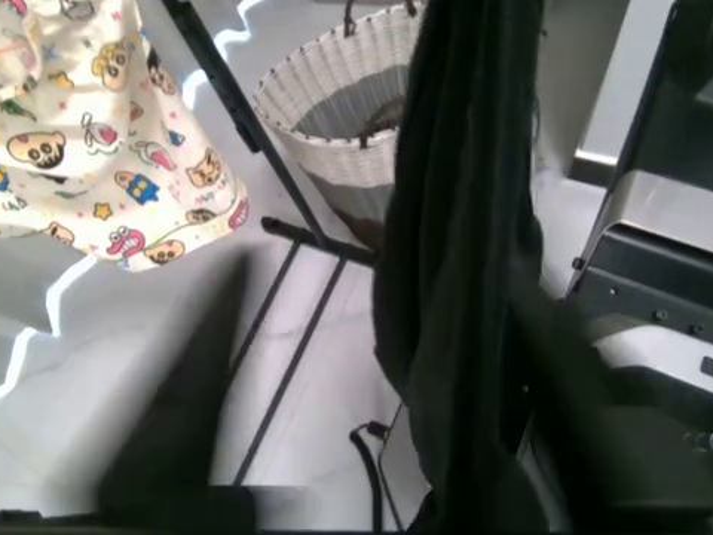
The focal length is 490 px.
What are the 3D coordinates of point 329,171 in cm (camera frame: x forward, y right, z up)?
(94.6, -5.4, 18.8)

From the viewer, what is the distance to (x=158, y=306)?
52.24 inches

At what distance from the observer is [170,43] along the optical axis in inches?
57.07

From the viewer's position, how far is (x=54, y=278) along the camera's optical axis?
130.0 cm

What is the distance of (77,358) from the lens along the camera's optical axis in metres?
1.295

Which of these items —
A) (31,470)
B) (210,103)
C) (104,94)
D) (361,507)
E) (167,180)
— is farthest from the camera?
(210,103)

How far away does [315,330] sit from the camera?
4.009ft

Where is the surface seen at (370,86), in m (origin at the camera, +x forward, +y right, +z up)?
(1.157, 0.033, 0.433)

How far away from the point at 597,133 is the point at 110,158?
1000 mm

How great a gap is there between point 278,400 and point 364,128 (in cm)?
71.4

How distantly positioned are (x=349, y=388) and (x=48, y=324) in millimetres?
882

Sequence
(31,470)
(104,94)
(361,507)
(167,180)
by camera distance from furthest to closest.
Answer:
(31,470) → (361,507) → (167,180) → (104,94)

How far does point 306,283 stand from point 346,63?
21.74 inches

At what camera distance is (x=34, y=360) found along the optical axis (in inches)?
51.37

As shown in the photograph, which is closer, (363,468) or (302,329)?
(363,468)

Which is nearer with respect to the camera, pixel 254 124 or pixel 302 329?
pixel 254 124

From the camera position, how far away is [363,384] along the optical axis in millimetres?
1146

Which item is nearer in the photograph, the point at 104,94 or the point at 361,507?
the point at 104,94

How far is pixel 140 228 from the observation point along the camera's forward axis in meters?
0.659

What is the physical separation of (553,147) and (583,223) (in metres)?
0.233

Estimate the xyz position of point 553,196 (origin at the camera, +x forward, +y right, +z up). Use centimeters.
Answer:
(121.8, 48.8, 17.5)

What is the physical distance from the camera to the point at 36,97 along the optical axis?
44.9cm

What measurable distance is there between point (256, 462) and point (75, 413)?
0.534 meters
